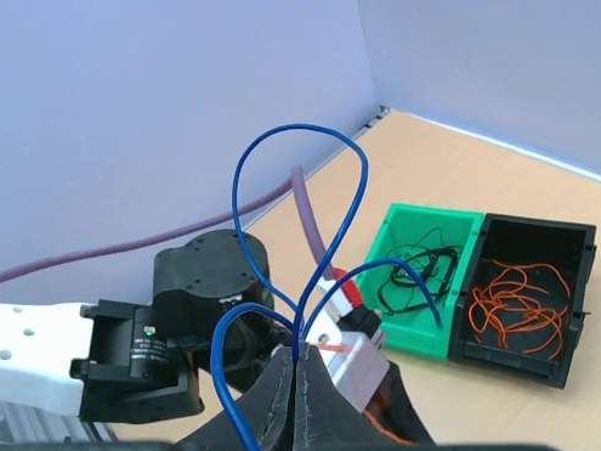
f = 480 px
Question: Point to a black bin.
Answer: (x=538, y=224)

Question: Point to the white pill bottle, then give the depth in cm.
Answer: I'd need a view that shows the white pill bottle, and this one doesn't.

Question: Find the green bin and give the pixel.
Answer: (x=410, y=219)

